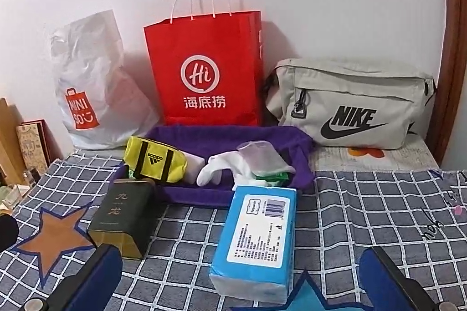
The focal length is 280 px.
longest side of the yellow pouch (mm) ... 109
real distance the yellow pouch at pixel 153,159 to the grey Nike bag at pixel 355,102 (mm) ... 406
